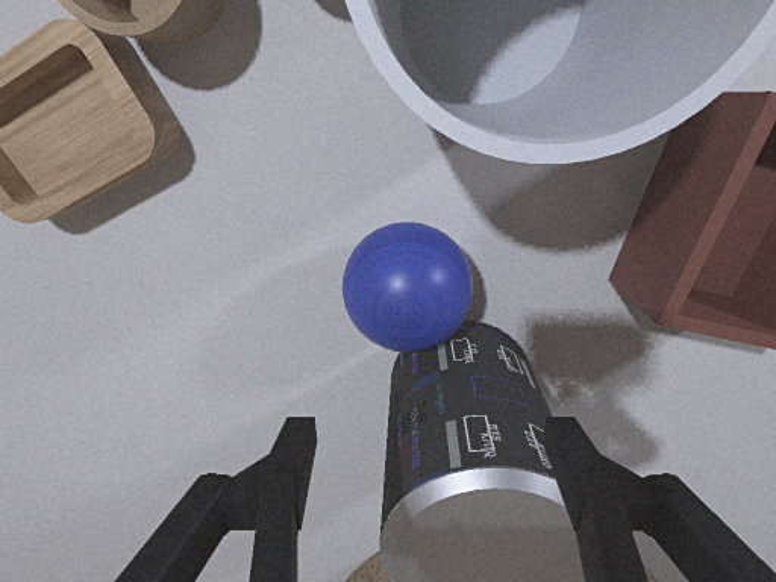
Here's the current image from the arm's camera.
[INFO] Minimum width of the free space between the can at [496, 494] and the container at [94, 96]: 14.4 cm
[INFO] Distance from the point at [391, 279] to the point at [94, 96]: 15.0 cm
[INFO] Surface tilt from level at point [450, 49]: 0 degrees
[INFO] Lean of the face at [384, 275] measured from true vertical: 54 degrees
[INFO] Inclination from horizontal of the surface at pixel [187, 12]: 88 degrees
